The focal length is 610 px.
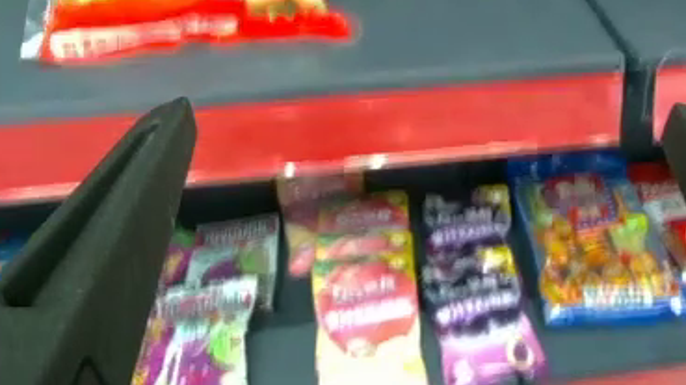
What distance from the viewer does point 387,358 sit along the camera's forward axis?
25.39 inches

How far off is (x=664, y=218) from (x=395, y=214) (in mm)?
330

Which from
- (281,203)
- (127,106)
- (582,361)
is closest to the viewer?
(127,106)

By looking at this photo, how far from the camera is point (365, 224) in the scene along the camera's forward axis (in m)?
0.741

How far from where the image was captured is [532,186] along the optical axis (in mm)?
750

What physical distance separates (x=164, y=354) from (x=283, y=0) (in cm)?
44.1

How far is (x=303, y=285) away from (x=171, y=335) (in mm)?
151

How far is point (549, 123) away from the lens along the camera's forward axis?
0.335 metres

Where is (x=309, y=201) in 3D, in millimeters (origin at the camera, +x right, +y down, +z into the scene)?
(-41, 11, 784)

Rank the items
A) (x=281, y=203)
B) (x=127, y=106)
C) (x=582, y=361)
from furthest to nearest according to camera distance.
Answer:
1. (x=281, y=203)
2. (x=582, y=361)
3. (x=127, y=106)

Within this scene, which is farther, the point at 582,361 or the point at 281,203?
the point at 281,203

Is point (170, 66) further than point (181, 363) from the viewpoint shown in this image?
No

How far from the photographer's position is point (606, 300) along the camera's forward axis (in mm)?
656

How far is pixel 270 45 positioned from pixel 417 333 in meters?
0.403

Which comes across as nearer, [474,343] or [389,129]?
[389,129]

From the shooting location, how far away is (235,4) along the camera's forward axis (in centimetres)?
34.6

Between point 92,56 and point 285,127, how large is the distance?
12.3 cm

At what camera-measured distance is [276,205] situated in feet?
2.666

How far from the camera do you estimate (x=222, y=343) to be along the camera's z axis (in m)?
0.653

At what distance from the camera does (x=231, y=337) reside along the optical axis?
654 mm

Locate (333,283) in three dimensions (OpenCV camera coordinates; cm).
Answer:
(-0.9, 9.9, 68.0)

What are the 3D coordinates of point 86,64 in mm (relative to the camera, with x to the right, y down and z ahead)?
(-144, -73, 351)

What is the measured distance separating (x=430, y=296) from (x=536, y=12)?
0.395m
